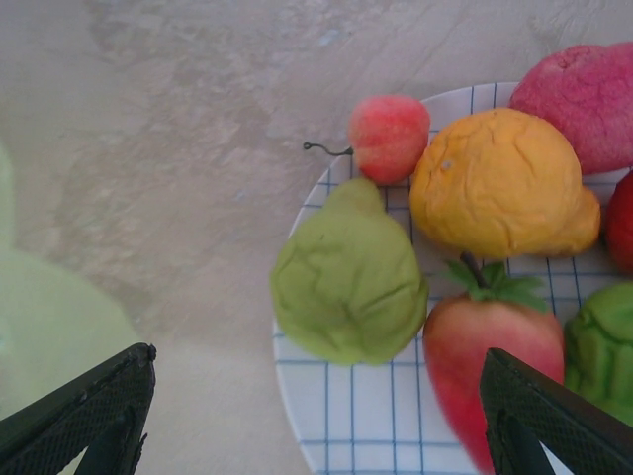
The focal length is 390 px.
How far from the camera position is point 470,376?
13.9cm

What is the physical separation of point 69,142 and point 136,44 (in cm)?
8.0

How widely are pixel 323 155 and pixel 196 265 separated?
0.315ft

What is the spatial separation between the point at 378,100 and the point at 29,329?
0.740 ft

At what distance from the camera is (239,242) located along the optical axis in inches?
8.61

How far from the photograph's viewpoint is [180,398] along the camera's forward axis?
7.89 inches

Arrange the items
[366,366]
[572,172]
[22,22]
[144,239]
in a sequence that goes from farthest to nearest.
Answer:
[22,22]
[144,239]
[366,366]
[572,172]

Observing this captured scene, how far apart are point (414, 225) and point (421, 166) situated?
1.55 inches

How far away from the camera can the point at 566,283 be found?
0.193 m

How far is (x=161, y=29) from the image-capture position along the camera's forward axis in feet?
0.858

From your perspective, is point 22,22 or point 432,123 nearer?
point 432,123

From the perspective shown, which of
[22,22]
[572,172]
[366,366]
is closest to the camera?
[572,172]

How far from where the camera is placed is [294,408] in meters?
0.186

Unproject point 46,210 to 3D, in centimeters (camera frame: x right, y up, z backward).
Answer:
(-16.2, 1.5, -23.5)

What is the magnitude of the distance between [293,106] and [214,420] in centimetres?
18.1

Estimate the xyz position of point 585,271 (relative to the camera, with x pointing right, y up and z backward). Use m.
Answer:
(0.136, -0.018, -0.193)

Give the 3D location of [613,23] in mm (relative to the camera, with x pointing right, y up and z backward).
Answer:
(179, 127, -232)

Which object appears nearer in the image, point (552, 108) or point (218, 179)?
point (552, 108)

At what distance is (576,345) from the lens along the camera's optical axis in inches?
6.06

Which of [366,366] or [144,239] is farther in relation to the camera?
[144,239]

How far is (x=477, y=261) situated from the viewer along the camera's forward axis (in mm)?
160

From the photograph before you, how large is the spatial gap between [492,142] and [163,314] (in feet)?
0.596

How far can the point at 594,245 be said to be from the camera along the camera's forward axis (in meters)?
0.196
